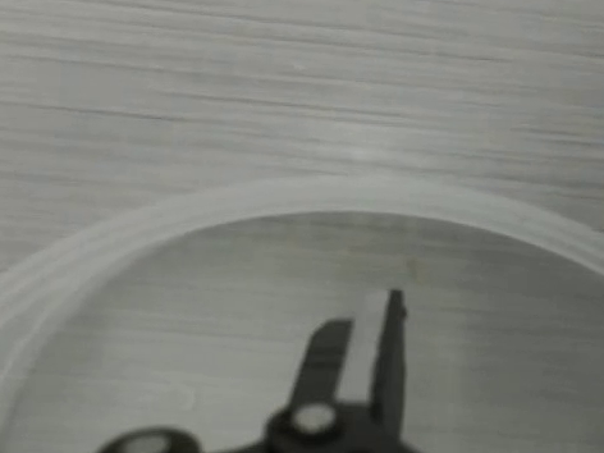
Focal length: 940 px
depth of the surface at <190, 196>
(Unit: millimeters) Just the number. -> 267
depth of the bowl at <356, 200>
(Unit: millimeters) Just the number. -> 257
depth of the surface at <234, 156>
(Unit: millimeters) Just the number. -> 263
depth of the surface at <190, 374>
(Unit: millimeters) Just the number. -> 284
